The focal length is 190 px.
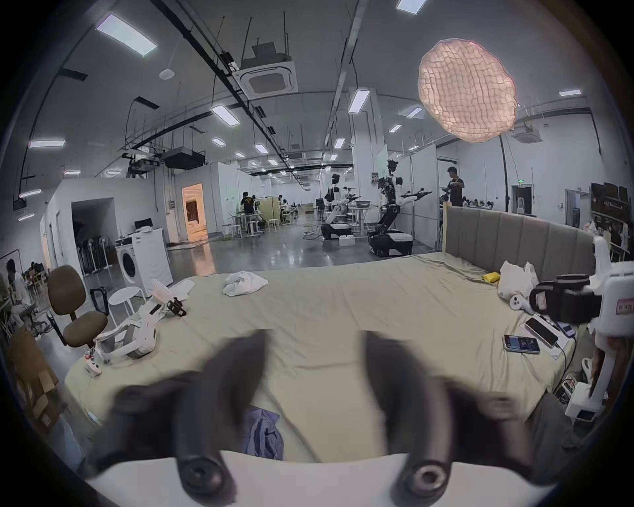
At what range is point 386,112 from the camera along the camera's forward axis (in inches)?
219.33

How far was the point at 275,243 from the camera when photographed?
14.878 feet

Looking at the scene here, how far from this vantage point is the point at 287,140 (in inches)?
286.10

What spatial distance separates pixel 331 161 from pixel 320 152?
2.395 ft

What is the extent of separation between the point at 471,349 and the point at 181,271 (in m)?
4.04

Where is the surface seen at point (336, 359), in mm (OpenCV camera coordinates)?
(52, 279, 442)

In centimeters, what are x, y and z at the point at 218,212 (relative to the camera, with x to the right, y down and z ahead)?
(-373.7, -157.7, 632.0)

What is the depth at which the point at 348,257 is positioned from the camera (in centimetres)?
296.3

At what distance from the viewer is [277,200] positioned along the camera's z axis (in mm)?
6850

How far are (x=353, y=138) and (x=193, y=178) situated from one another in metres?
6.16

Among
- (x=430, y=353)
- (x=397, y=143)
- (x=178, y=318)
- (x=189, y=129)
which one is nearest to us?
(x=430, y=353)

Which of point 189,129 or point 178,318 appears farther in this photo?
point 189,129

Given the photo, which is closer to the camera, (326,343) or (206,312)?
(326,343)

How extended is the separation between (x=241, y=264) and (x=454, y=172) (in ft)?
16.49

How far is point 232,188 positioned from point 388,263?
7333 millimetres

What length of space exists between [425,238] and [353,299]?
297.9cm

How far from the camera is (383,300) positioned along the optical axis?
28.11 inches

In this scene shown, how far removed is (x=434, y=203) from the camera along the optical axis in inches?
101.72

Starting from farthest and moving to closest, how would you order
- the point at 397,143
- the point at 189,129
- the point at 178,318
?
1. the point at 397,143
2. the point at 189,129
3. the point at 178,318

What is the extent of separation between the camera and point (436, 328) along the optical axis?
19.42 inches

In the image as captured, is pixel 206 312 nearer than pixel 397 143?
Yes

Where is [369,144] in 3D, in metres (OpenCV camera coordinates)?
(1.761, -3.731, 5.484)

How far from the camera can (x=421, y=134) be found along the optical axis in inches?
252.44
